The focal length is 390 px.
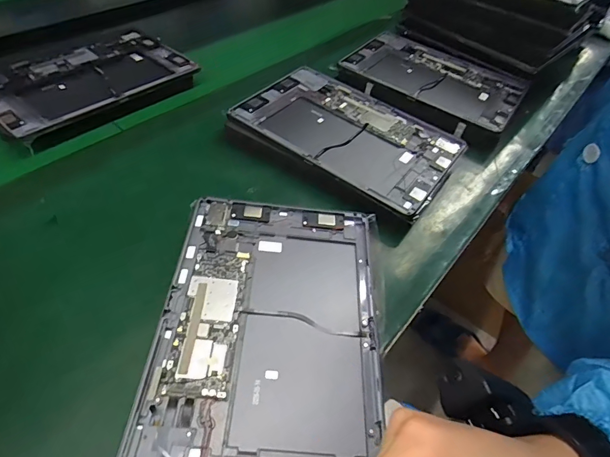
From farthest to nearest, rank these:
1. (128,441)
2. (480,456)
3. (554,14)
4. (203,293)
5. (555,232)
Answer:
(554,14) → (555,232) → (203,293) → (128,441) → (480,456)

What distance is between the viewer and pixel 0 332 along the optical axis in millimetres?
306

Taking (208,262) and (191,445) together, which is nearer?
(191,445)

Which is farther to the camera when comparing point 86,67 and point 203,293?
point 86,67

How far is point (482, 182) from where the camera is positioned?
48.4cm

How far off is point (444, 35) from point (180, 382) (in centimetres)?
62.4

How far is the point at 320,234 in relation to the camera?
1.221ft

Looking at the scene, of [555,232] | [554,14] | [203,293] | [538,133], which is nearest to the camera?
[203,293]

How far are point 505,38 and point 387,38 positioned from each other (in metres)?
0.17

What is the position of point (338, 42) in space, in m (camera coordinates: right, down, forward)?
(0.062, -0.351, 0.740)

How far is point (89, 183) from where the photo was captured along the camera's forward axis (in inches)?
16.01

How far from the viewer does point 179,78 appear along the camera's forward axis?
54.0 cm

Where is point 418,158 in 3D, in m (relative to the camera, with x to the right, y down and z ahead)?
(0.133, -0.083, 0.462)

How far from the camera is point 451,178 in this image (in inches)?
18.64

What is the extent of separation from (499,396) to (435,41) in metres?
0.57

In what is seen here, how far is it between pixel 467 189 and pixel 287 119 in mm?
234

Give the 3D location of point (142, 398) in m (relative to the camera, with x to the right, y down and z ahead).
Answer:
(-0.108, 0.113, 0.260)

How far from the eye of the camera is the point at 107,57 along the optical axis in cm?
54.7

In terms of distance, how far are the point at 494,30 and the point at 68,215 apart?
23.75 inches

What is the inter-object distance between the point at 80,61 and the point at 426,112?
476 millimetres

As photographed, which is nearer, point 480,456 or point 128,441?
point 480,456

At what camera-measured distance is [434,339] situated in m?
1.15

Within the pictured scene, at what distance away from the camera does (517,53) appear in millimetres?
564
